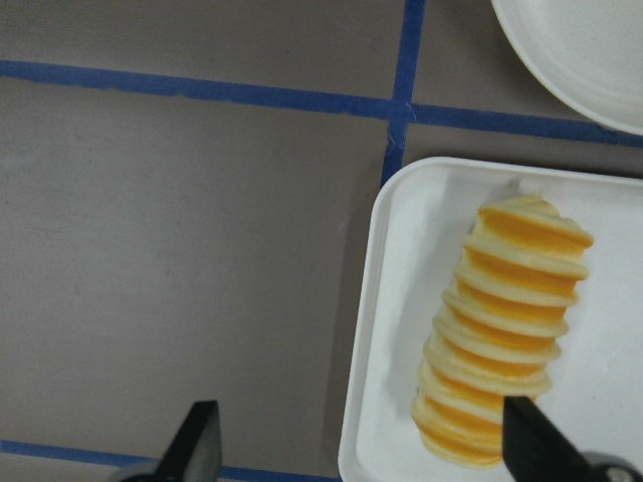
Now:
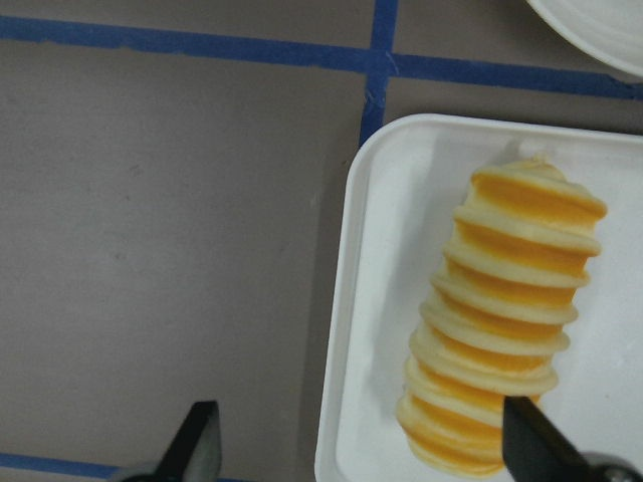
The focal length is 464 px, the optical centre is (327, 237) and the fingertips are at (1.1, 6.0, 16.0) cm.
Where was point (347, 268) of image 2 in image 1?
[370, 287]
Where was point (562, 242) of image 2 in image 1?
[555, 269]
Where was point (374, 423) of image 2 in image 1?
[390, 420]
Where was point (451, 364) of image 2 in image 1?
[460, 370]
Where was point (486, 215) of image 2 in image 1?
[491, 244]
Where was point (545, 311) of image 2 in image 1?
[540, 326]
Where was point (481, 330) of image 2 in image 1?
[486, 341]
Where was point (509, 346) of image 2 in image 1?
[510, 356]
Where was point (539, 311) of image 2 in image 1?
[535, 326]
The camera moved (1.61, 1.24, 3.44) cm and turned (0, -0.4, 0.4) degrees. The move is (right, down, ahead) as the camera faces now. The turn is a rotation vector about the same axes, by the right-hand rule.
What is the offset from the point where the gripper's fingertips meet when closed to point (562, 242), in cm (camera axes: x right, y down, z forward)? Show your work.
In image 1: (555, 269)
Lens distortion: small
With the camera's turn undone = (555, 269) rotated by (0, 0.4, -0.4) degrees = (559, 268)
Disparity in y = 268 − 242 = 26 px
Pixels from centre = 268 − 237 = 31 px
Depth = (focal length × move down − pixels from centre × move ahead) / disparity = (464 × 1.24 − 31 × 3.44) / 26 = (575.36 − 106.64) / 26 = 468.72 / 26 = 18.0 cm
Right of the camera = (x − centre x) × depth / focal length = (562 − 327) × 18.0 / 464 = 9.1 cm
Down from the camera = (y − centre y) × depth / focal length = (242 − 237) × 18.0 / 464 = 0.2 cm
Offset = (right, down, depth) − fingertips = (9.1, 0.2, 18.0) − (1.1, 6.0, 16.0) = (8.0, -5.8, 2.0) cm
Between the fingers? no
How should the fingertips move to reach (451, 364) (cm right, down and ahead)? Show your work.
In image 1: (460, 370)
Lens distortion: small
With the camera's turn undone = (460, 370) rotated by (0, 0.4, -0.4) degrees = (464, 369)
Disparity in x = 464 − 451 = 13 px
Pixels from centre = 464 − 327 = 137 px
Depth = (focal length × move right − pixels from centre × move ahead) / disparity = (464 × 1.61 − 137 × 3.44) / 13 = (747.04 − 471.28) / 13 = 275.76 / 13 = 21.2 cm
Right of the camera = (x − centre x) × depth / focal length = (451 − 327) × 21.2 / 464 = 5.7 cm
Down from the camera = (y − centre y) × depth / focal length = (364 − 237) × 21.2 / 464 = 5.8 cm
Offset = (right, down, depth) − fingertips = (5.7, 5.8, 21.2) − (1.1, 6.0, 16.0) = (4.6, -0.2, 5.2) cm
Between the fingers? no
